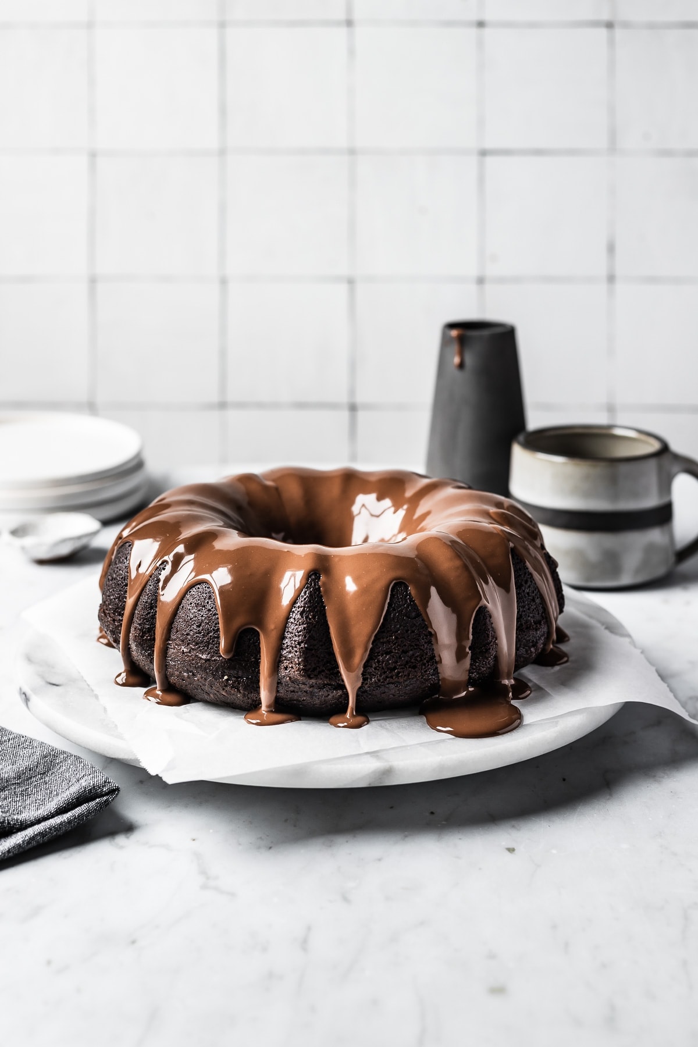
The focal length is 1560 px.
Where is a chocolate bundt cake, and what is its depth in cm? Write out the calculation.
Location: (328, 594)
Edge pixels: (103, 597), (561, 587)
Size in pixels = sqrt((561 - 103)^2 + (597 - 587)^2) = 458 px
True size ≈ 24.8 cm
Depth = focal length * true size / size in pixels = 1560 * 24.8 / 458 = 84.5 cm
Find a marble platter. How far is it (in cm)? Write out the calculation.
Location: (358, 769)
Edge pixels: (27, 707), (601, 723)
Size in pixels = sqrt((601 - 27)^2 + (723 - 707)^2) = 574 px
True size ≈ 29.9 cm
Depth = focal length * true size / size in pixels = 1560 * 29.9 / 574 = 81.3 cm
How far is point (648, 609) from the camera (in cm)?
103.2
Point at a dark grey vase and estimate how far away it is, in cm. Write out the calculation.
Location: (475, 404)
Edge pixels: (471, 486), (481, 320)
Size in pixels = sqrt((481 - 471)^2 + (486 - 320)^2) = 166 px
True size ≈ 12.2 cm
Depth = focal length * true size / size in pixels = 1560 * 12.2 / 166 = 114.7 cm
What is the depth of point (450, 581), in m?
0.837
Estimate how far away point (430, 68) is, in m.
1.619
